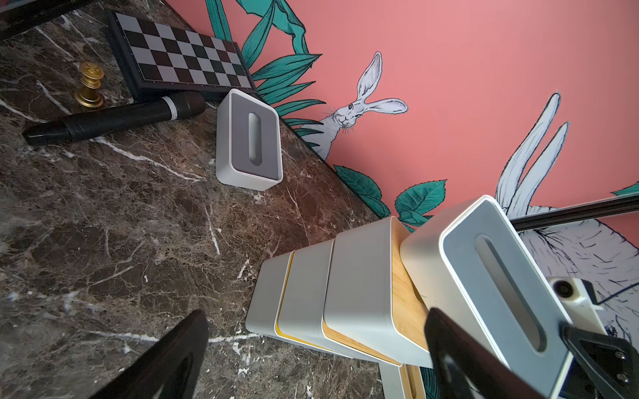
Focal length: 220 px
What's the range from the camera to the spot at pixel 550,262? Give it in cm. Around 68.9 centimetres.
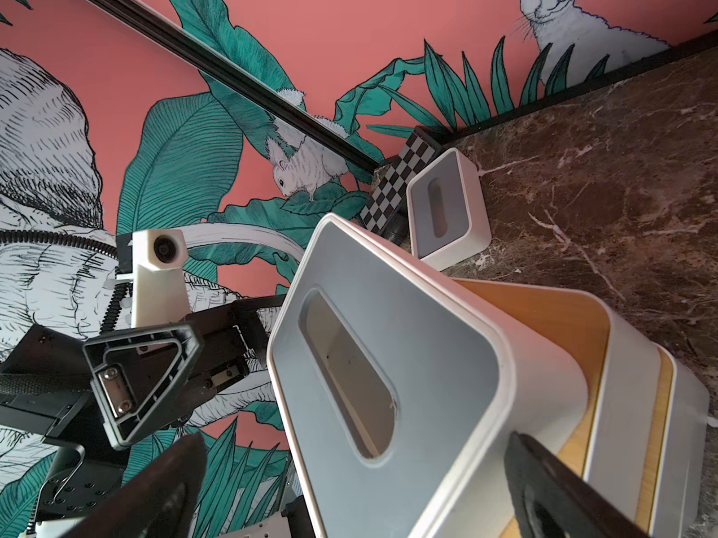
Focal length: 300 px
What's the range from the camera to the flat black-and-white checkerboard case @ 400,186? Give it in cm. Around 68.0 centimetres.
